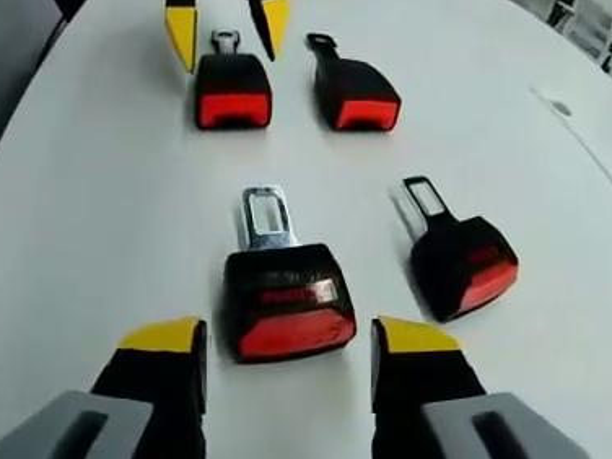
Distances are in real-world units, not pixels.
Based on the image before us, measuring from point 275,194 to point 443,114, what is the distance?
20.6 centimetres

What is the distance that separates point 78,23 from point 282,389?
455 mm

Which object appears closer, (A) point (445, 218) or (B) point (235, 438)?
(B) point (235, 438)

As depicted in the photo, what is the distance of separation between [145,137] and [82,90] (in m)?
0.097

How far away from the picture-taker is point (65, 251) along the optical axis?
15.5 centimetres

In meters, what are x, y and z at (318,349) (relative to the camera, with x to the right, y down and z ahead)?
(0.006, 0.052, 0.142)

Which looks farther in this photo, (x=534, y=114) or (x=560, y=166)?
(x=534, y=114)

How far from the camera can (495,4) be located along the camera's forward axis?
0.733 m

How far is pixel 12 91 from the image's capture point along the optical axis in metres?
0.212

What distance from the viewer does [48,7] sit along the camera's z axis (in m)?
0.250

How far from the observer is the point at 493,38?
0.521 m

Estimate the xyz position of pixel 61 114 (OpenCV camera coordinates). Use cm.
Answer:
(-19.3, -8.4, 21.1)

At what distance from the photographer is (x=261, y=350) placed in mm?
133

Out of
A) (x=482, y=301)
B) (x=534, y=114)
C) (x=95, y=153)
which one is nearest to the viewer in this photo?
(x=482, y=301)

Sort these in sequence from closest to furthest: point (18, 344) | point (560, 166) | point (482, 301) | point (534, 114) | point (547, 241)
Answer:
point (18, 344) < point (482, 301) < point (547, 241) < point (560, 166) < point (534, 114)

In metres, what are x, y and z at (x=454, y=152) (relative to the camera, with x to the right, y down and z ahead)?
(0.128, -0.062, 0.270)

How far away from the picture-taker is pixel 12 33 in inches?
7.82

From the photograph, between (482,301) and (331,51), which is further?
(331,51)

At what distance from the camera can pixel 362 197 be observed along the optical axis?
0.718ft

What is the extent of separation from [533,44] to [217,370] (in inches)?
34.41

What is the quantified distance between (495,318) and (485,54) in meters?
0.461

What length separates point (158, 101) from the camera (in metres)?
0.239

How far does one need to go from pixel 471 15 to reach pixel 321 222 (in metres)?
0.680
